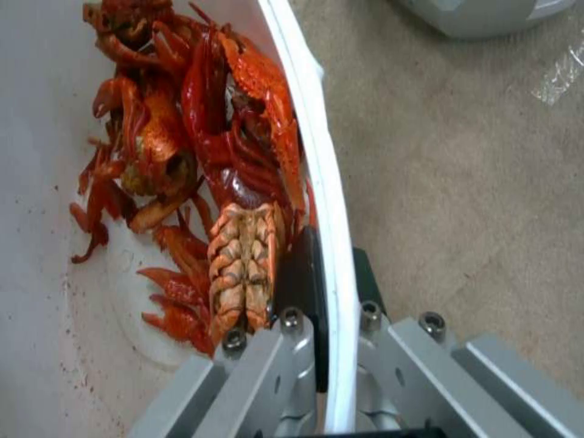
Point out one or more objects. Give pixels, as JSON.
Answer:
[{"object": "shrimp", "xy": [207, 151]}]

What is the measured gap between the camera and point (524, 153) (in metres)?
0.620

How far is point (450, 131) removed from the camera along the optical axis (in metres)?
0.664

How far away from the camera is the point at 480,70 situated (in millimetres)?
642

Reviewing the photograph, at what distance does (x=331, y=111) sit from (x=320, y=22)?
0.573 ft

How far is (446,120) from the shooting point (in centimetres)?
66.6

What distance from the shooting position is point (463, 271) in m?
0.661

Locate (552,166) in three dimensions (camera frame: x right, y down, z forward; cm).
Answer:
(53.6, -8.1, 60.5)

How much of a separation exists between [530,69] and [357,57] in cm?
36.0

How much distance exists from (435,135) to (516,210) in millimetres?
205

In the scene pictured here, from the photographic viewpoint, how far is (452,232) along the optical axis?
2.183 ft

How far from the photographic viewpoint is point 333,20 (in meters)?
0.743

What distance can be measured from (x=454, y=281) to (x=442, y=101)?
307mm

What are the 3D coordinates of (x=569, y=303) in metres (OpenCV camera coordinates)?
(0.571, 0.130, 0.607)

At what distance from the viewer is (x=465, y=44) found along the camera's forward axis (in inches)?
25.65
